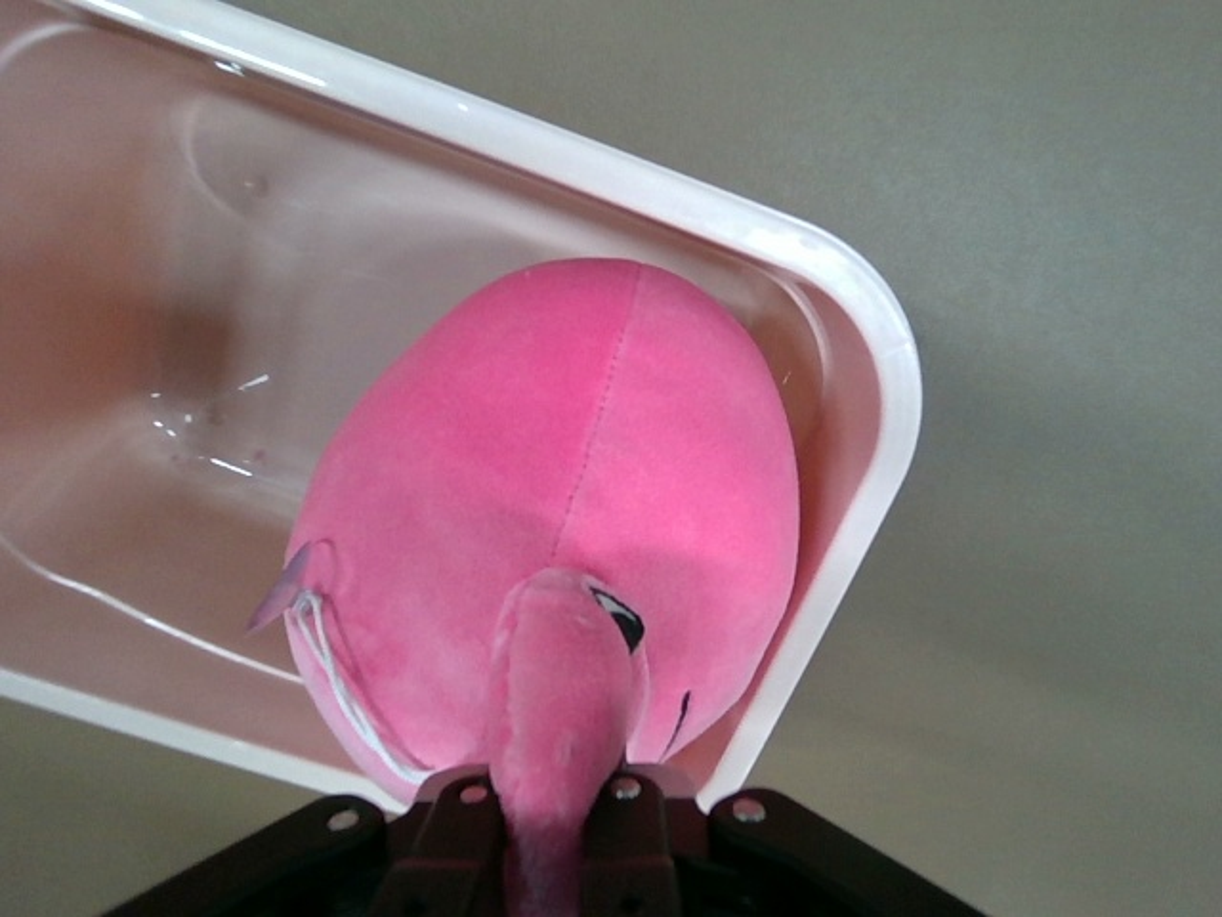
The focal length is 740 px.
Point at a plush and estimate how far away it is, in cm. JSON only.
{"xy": [537, 583], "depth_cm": 15.2}
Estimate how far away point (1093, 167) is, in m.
0.319
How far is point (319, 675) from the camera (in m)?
0.163
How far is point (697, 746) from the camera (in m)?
0.262
